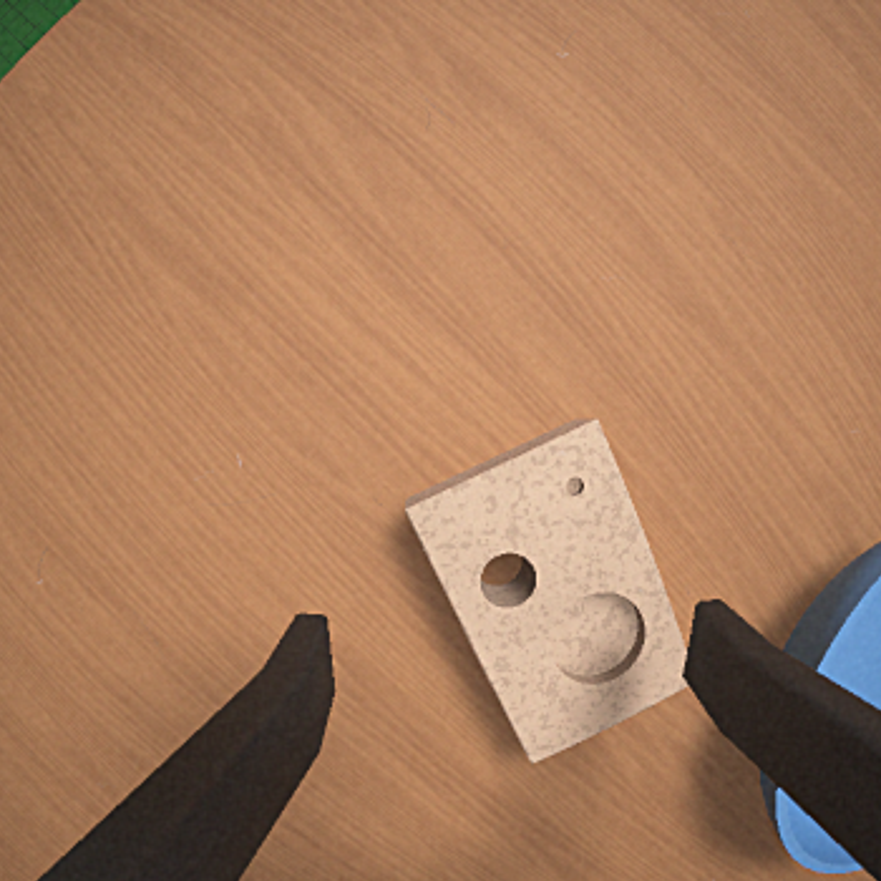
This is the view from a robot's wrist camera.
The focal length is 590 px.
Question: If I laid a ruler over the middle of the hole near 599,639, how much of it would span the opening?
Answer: 3 cm

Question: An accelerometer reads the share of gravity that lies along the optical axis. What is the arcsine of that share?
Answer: 87 degrees

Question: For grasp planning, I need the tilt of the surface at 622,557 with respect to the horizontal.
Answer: 0 degrees

